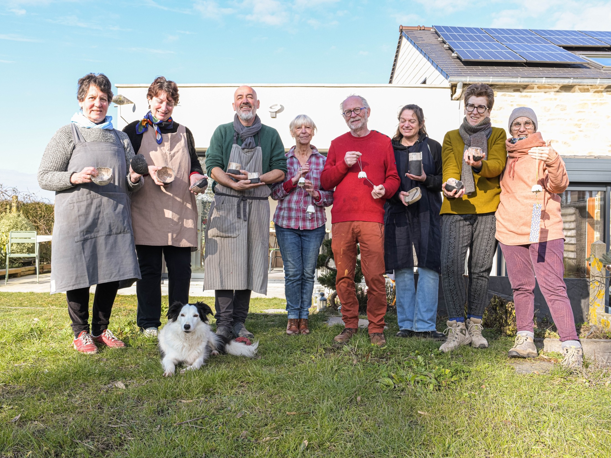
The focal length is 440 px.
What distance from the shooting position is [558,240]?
3.34 meters

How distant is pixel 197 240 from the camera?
13.2 ft

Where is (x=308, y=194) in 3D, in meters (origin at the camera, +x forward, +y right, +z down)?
(4.11, 0.03, -0.32)

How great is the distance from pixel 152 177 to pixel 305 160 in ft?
4.58

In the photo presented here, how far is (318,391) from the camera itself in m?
2.62

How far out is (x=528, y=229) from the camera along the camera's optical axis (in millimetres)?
3356

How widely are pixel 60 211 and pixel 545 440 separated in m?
3.50

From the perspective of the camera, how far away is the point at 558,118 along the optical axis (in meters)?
7.94

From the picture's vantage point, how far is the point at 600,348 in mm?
3382

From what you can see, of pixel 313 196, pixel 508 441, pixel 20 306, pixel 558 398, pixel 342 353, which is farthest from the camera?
pixel 20 306

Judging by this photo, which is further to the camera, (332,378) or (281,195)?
(281,195)

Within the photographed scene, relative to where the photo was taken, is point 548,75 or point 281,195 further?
point 548,75

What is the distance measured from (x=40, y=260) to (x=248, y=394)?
12.9m

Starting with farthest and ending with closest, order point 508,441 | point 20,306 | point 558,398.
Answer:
point 20,306 → point 558,398 → point 508,441

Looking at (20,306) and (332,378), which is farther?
(20,306)

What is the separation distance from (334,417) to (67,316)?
14.0 ft

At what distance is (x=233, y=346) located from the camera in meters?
3.47

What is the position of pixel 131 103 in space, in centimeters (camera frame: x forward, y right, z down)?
(866, -340, -246)

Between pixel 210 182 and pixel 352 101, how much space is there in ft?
20.9

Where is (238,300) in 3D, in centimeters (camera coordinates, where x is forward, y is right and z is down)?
(401, -61, 65)

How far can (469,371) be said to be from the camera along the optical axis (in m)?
2.94

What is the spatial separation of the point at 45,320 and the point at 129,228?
2.24 metres

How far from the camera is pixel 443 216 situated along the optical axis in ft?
12.3
